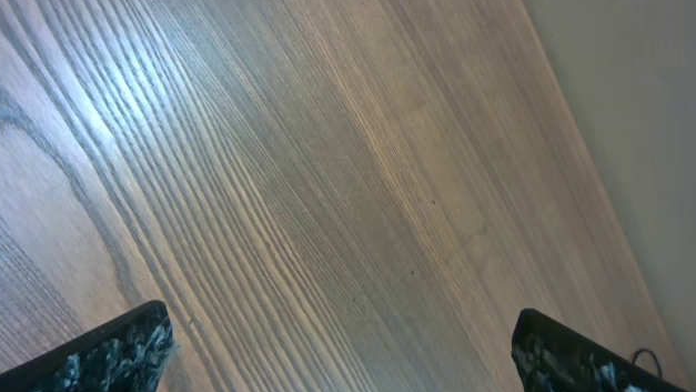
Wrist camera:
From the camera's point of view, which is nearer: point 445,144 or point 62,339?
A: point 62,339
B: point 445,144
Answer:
A: point 62,339
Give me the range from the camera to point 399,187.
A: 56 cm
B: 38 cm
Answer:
B: 38 cm
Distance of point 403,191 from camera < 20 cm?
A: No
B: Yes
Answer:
A: No
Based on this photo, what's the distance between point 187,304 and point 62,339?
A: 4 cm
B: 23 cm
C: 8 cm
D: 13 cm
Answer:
C: 8 cm
